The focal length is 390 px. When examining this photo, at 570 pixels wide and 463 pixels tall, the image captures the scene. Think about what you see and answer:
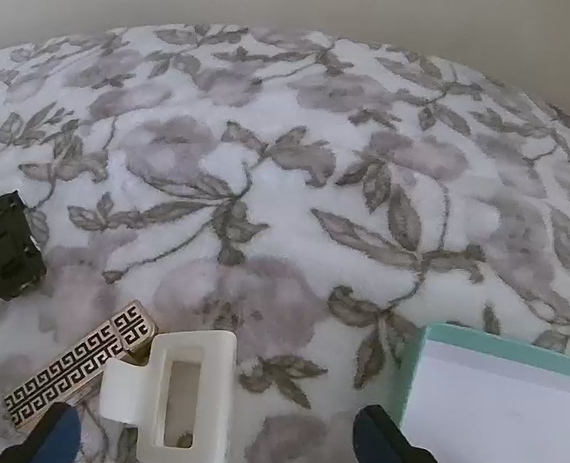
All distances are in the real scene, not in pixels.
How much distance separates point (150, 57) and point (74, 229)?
19.6 cm

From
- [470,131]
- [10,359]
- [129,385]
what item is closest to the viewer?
[129,385]

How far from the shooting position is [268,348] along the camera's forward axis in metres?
0.160

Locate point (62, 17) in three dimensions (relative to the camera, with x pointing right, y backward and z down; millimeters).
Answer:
(-258, -376, -289)

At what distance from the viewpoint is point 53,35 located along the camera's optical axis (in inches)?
15.47

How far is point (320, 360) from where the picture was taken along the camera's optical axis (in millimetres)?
158

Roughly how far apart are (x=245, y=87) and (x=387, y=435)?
250 mm

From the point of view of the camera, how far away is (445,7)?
316mm

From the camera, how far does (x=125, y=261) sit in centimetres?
18.4

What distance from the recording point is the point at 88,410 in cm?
13.8

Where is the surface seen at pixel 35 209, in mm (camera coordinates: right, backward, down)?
(-151, -203, -19)

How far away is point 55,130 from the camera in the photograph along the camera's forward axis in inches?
9.91

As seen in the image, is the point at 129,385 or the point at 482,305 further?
the point at 482,305

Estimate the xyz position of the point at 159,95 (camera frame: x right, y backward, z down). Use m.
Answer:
(-0.090, -0.269, -0.106)

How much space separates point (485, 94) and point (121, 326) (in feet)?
1.090

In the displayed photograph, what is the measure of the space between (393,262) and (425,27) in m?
0.291

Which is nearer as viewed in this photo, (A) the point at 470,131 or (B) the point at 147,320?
(B) the point at 147,320

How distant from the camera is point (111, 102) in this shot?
269 millimetres

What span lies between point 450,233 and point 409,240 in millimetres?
26

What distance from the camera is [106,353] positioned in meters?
0.140

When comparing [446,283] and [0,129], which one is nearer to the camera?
[446,283]

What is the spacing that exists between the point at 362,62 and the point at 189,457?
1.016 ft

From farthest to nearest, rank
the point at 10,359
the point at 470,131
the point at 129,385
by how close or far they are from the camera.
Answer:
the point at 470,131
the point at 10,359
the point at 129,385
